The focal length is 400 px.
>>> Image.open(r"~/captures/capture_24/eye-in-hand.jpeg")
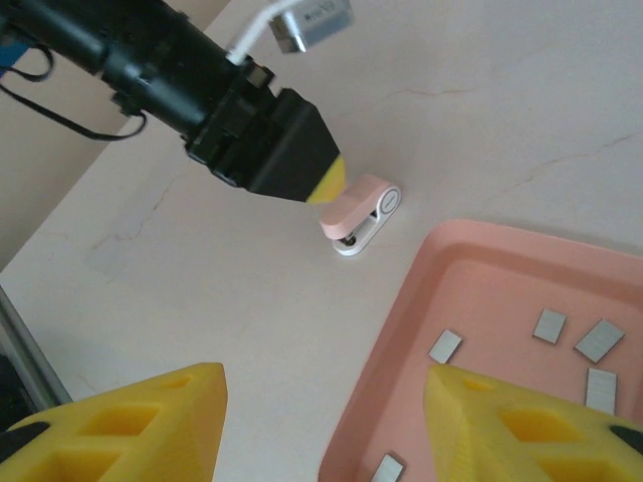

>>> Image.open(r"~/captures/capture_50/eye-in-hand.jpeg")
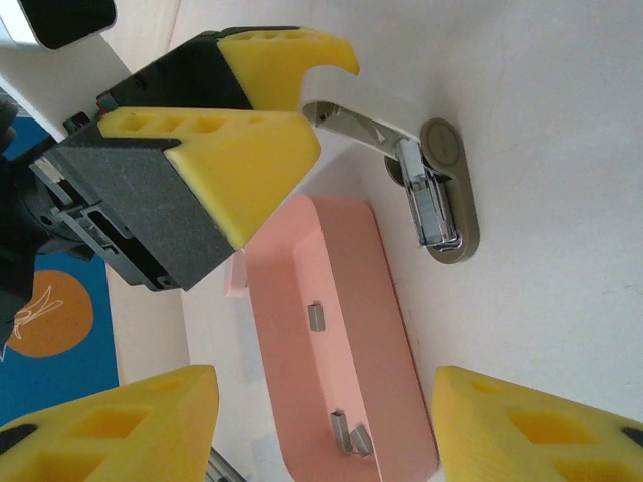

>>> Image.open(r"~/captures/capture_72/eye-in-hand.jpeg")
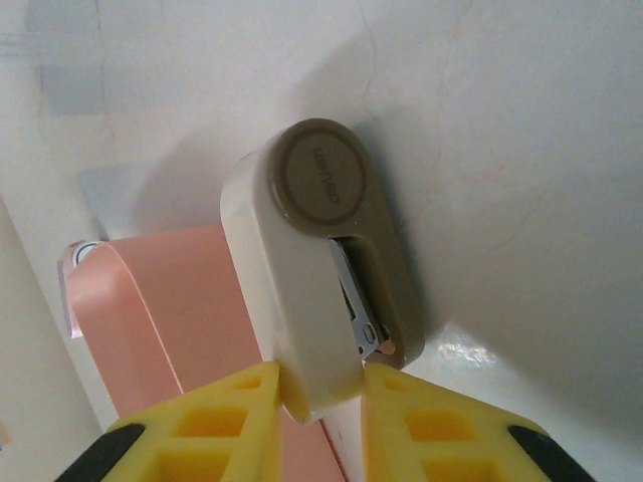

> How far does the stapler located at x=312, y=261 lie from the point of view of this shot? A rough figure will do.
Approx. 0.08 meters
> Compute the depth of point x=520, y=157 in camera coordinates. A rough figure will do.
Approx. 0.07 meters
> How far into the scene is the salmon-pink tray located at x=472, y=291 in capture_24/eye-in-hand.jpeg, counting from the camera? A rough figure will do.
Approx. 0.26 meters
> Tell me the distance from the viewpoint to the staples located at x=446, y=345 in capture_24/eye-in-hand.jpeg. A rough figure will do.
Approx. 0.24 meters
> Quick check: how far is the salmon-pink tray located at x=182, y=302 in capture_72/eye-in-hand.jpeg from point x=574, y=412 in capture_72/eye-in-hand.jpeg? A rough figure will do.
Approx. 0.11 meters
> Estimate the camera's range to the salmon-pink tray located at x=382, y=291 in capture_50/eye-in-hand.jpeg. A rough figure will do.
Approx. 0.22 meters
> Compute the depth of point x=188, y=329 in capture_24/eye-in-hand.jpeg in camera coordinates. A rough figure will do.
Approx. 0.35 meters
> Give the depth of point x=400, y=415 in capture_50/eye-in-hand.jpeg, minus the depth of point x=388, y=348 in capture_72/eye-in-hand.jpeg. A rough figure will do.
0.11 meters
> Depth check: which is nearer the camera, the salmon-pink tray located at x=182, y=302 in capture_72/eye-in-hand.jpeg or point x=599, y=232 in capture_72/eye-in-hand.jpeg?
Point x=599, y=232 in capture_72/eye-in-hand.jpeg
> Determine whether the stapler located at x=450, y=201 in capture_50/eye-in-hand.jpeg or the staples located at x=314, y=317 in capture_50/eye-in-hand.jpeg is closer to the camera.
The stapler
